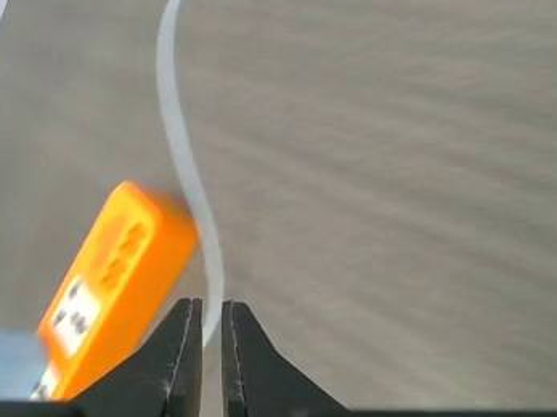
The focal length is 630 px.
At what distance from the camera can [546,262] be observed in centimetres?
22.7

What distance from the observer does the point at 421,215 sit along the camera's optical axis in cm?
26.1

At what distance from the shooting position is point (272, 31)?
0.343 metres

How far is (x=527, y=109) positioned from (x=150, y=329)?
216 millimetres

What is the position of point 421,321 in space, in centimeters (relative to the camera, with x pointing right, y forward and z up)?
(5.5, 25.0, -4.4)

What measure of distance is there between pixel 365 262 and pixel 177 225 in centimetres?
10.6

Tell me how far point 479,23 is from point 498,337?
12.7 cm

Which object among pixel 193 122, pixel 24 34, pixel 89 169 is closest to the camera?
pixel 193 122

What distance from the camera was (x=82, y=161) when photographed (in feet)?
1.404

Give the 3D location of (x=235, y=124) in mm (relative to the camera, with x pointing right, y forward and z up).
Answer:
(-24, 342, 45)

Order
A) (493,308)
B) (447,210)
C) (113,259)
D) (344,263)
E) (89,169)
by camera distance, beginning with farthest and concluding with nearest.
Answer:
1. (89,169)
2. (113,259)
3. (344,263)
4. (447,210)
5. (493,308)

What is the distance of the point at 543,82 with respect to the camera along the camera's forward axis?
0.804 feet

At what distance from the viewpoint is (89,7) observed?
47.3cm

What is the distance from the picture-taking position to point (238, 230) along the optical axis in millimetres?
321

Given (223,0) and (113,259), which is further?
(223,0)

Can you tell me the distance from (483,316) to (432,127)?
81mm

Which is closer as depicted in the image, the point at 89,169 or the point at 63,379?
the point at 63,379

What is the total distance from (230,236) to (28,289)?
19.3 cm

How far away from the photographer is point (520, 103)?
24.8 cm

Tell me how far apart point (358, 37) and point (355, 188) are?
0.074 metres

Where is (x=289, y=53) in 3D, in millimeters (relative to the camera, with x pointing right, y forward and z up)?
(5, 330, 79)

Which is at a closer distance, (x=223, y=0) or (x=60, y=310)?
(x=60, y=310)

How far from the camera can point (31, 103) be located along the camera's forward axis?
19.56 inches
